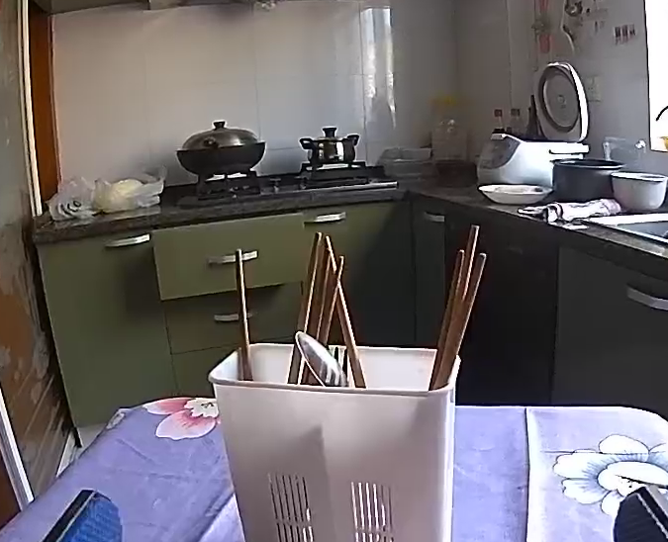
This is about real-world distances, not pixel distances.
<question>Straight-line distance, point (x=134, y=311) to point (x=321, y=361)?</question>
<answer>Approx. 1.73 m.</answer>
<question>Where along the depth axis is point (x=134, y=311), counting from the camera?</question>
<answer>Approx. 1.97 m.</answer>
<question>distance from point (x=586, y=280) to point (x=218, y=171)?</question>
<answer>Approx. 1.41 m.</answer>
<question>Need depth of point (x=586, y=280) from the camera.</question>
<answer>Approx. 1.17 m.</answer>
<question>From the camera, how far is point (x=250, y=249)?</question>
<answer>Approx. 1.92 m.</answer>
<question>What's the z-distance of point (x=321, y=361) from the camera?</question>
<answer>Approx. 0.37 m.</answer>
